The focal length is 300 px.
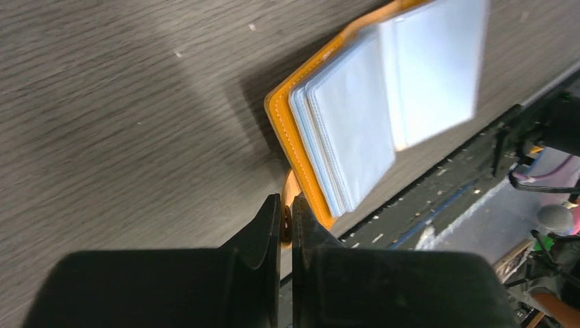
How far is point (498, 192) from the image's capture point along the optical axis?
15.77 inches

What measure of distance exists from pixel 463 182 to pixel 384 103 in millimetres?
209

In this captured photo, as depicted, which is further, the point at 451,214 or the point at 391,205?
the point at 451,214

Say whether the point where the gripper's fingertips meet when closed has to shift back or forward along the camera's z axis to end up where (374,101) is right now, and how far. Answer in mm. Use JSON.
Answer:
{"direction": "forward", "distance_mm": 20}

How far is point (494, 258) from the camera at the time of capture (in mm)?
556

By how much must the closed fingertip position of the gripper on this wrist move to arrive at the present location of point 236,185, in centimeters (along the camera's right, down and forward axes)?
(-2.6, -0.7, 1.4)

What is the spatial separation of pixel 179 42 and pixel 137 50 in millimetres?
16

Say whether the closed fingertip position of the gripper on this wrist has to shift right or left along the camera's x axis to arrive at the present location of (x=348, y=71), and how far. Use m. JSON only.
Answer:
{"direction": "right", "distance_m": 0.032}

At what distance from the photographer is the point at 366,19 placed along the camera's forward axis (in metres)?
0.15

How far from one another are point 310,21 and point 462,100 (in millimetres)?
113

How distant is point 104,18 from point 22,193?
2.86 inches

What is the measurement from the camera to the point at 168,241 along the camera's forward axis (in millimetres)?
155

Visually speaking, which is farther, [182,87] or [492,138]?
[492,138]

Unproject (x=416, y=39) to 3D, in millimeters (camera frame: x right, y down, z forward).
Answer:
(68, -67, 157)

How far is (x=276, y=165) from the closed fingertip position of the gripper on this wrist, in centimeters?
3.0

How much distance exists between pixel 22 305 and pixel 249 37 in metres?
0.12

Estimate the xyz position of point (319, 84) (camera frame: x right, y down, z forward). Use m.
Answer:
(0.014, -0.037, 0.136)

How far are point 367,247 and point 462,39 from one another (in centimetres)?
18.4

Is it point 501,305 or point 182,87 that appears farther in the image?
point 182,87

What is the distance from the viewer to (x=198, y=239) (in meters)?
0.17

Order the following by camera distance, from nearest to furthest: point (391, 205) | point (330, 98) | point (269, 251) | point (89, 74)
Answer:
point (269, 251), point (89, 74), point (330, 98), point (391, 205)

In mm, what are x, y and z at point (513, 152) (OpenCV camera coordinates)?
(267, -14, 349)

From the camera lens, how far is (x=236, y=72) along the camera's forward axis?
0.443 ft

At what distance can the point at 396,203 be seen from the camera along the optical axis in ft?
0.88

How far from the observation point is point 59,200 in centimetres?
11.9

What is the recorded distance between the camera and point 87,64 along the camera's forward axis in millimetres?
104

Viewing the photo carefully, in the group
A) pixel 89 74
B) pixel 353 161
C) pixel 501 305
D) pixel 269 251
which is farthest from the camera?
pixel 353 161
